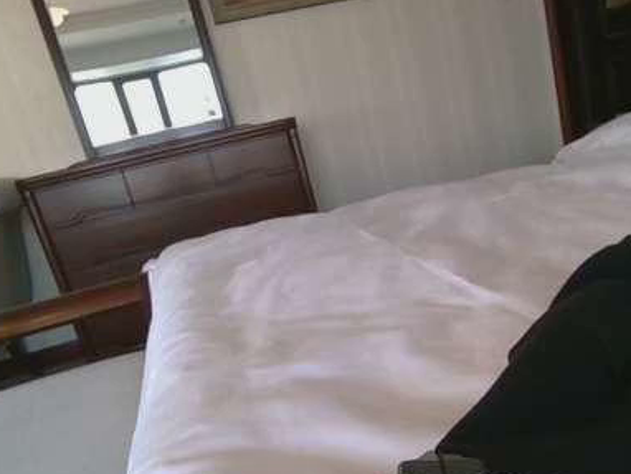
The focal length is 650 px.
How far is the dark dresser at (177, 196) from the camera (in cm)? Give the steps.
Physical size: about 112.3 cm
Endpoints: (42, 239), (302, 157)
Apparent size = sqrt((302 - 42)^2 + (239 - 157)^2) = 273 px
Depth = focal length * physical size / apparent size = 650 * 112.3 / 273 = 267.4 cm
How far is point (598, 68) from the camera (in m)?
3.557
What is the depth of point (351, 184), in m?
3.456
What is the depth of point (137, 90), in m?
3.020
